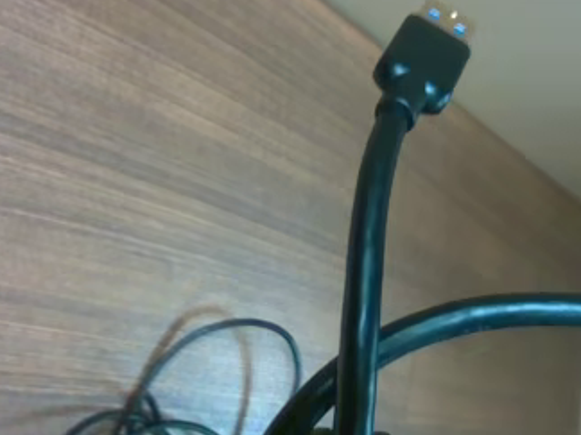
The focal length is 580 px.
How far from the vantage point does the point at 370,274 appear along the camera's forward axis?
8.7 cm

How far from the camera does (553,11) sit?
51.5cm

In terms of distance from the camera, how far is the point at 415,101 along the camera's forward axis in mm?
103

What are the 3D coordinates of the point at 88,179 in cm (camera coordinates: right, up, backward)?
(-13.4, 2.4, -41.1)

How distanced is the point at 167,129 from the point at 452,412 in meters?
0.46

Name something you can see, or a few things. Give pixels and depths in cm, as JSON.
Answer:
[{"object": "plug", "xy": [425, 56], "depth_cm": 10.6}]

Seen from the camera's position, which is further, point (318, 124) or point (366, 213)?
point (318, 124)

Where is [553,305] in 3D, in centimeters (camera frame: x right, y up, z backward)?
(5.0, -1.7, -10.6)

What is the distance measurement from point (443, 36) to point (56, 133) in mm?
343

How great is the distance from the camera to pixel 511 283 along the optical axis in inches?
30.25

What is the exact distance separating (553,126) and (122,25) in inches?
20.91

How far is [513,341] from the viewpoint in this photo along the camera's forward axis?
0.76m

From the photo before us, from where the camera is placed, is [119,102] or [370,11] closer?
[119,102]

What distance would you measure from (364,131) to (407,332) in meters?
0.51

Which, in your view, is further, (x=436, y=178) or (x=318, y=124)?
(x=436, y=178)

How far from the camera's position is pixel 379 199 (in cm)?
9.0

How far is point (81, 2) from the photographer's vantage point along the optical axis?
42.0 cm

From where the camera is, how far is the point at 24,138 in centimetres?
38.7
